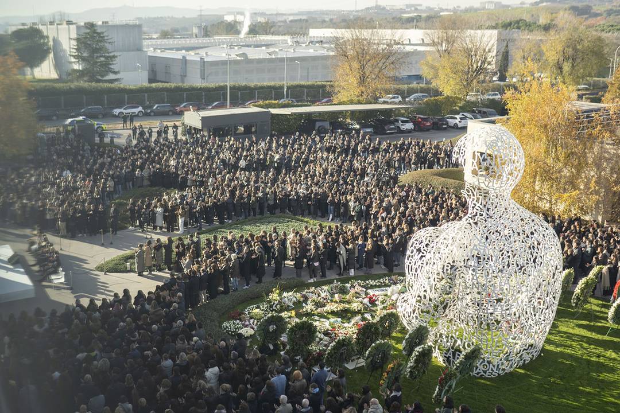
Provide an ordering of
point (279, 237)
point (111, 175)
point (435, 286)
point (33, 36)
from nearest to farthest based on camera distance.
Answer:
point (33, 36) → point (435, 286) → point (279, 237) → point (111, 175)

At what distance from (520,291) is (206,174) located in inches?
737

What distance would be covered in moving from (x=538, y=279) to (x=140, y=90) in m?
52.7

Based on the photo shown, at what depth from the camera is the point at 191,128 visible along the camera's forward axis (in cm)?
4119

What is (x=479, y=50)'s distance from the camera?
65.7 m

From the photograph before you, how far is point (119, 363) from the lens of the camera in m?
13.2

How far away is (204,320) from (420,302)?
5820 millimetres

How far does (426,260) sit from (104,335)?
289 inches

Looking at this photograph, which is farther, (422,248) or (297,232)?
(297,232)

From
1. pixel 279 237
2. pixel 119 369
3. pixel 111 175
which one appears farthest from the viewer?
pixel 111 175

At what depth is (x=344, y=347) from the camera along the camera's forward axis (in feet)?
48.6

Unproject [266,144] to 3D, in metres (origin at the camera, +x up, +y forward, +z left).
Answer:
(3.41, 37.25, 2.40)

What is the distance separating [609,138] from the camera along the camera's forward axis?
1152 inches

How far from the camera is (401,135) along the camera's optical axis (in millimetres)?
49688

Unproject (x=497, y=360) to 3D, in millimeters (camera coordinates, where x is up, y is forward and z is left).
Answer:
(-3489, 15398, -4243)

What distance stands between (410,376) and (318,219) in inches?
573

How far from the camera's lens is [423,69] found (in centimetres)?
7338

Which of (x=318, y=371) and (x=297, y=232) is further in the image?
(x=297, y=232)

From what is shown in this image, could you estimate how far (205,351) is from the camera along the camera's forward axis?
14102 millimetres

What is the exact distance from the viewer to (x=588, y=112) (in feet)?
128

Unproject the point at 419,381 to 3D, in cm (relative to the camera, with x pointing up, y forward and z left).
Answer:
(-388, 1505, -242)

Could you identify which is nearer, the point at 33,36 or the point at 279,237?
the point at 33,36

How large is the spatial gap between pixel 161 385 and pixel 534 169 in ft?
60.5
